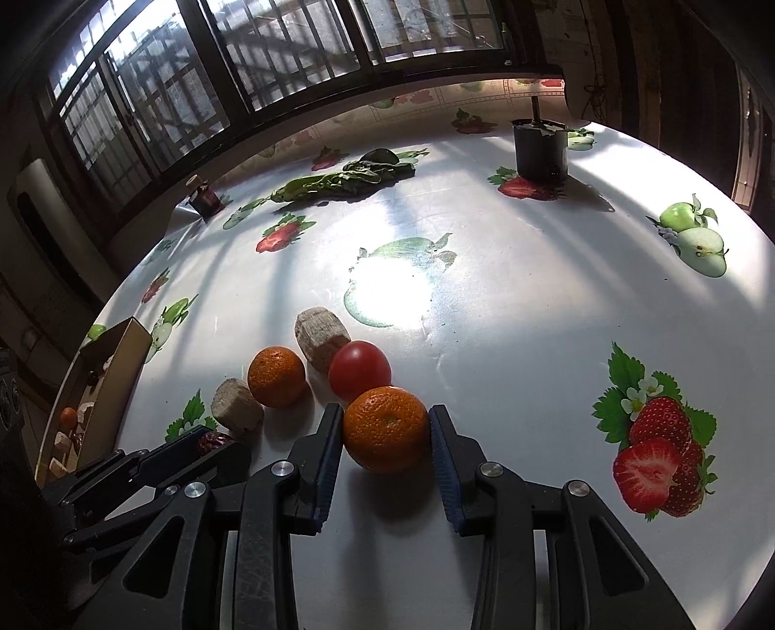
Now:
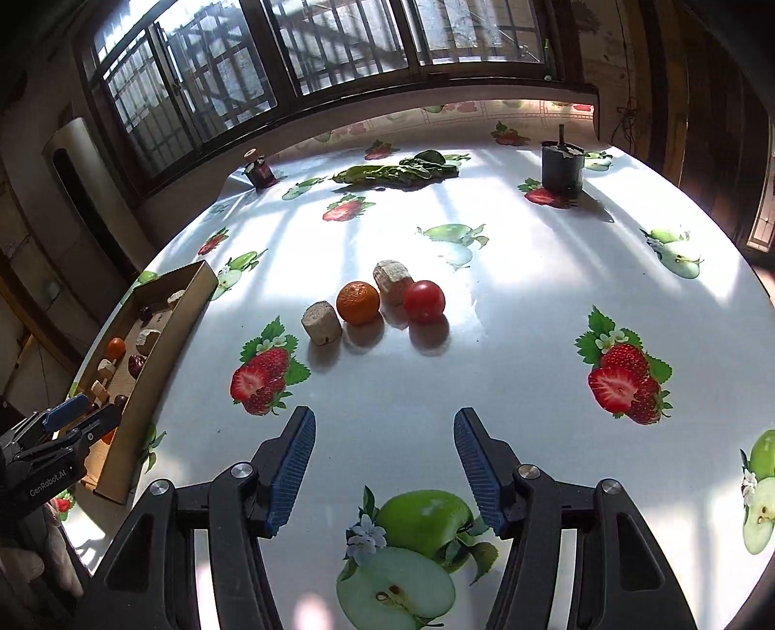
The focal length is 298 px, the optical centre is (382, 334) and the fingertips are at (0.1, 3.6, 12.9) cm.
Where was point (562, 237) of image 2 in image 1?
[554, 240]
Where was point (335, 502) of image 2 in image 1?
out of view
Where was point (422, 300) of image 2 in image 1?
[355, 372]
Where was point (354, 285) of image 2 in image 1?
[265, 355]
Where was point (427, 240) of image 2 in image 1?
[376, 264]
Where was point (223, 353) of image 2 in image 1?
[149, 435]
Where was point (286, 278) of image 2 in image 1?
[211, 335]
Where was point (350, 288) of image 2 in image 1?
[260, 360]
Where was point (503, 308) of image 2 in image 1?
[483, 366]
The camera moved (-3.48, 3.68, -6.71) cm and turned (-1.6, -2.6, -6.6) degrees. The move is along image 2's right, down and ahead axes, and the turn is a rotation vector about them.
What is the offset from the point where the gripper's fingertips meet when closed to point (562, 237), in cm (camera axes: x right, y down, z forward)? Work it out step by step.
Match in image 1: (554, 240)
Lens distortion: too large to triangulate
Depth by eye ~ 24.2 cm
Right of the camera ~ 17.6 cm
Down from the camera ~ -9.5 cm
From the fingertips = (right, down, depth) - fingertips = (17.6, -9.5, 24.2) - (0.1, 3.6, 12.9) = (17.5, -13.1, 11.3) cm
Would closing now pinch that exact spot? no
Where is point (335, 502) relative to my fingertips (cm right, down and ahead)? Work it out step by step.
Match in image 1: out of view, so can't triangulate
Depth by eye ~ 14.7 cm
Right of the camera ~ -2.6 cm
Down from the camera ~ 9.4 cm
From the fingertips = (right, down, depth) - fingertips = (-2.6, 9.4, 14.7) - (0.1, 3.6, 12.9) = (-2.7, 5.8, 1.8) cm
Would closing now pinch that exact spot? no
